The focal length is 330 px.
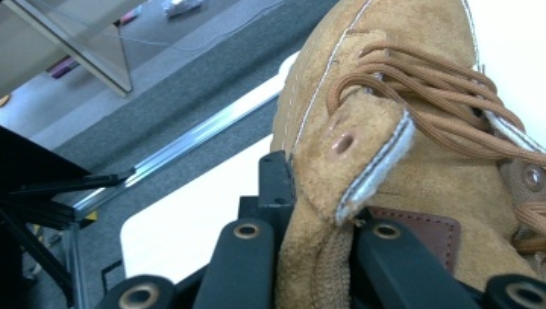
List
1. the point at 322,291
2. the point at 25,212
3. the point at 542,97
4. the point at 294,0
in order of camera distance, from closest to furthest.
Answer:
the point at 322,291 < the point at 542,97 < the point at 25,212 < the point at 294,0

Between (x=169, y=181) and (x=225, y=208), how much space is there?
38.78 inches

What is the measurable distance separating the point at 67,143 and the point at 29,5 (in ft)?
2.345

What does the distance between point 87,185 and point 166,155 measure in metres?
0.347

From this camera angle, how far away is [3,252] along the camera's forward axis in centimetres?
126.3

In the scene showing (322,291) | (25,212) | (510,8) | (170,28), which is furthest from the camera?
(170,28)

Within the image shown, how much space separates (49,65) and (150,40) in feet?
1.852

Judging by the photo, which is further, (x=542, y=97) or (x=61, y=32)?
(x=61, y=32)

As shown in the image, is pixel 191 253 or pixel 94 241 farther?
pixel 94 241

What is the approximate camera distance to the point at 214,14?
1.752 metres

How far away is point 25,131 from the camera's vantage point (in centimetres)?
193.4

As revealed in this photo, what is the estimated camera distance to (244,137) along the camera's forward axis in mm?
1344

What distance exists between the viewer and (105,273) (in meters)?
1.297

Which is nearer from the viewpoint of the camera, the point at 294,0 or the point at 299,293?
the point at 299,293

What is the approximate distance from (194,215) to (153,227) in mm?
71

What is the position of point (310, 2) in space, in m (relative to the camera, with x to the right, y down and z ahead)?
(0.174, -0.715, 1.542)

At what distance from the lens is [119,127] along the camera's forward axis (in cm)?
163.1

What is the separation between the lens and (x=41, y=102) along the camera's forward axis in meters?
2.007

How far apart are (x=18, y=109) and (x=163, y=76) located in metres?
1.121

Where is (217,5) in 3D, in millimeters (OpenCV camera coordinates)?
(-301, -812, 1780)

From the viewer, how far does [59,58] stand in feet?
4.799

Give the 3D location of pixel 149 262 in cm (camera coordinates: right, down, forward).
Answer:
(-17.9, 15.7, 47.3)

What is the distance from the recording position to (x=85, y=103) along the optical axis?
1833mm
